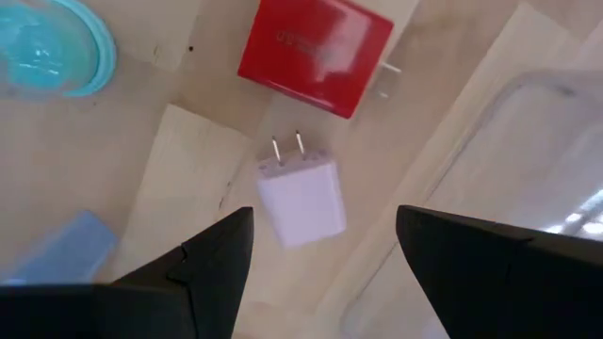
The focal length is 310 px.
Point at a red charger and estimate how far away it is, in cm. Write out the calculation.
Location: (317, 40)
Edges: (254, 22), (373, 70)
Apparent span = √((373 - 254)² + (70 - 22)²) = 128 px
True span ≈ 5.3 cm
Distance from the camera = focal length × true span / apparent span = 310 × 5.3 / 128 = 12.8 cm
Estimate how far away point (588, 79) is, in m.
0.175
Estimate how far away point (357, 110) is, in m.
0.168
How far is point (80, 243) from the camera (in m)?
0.164
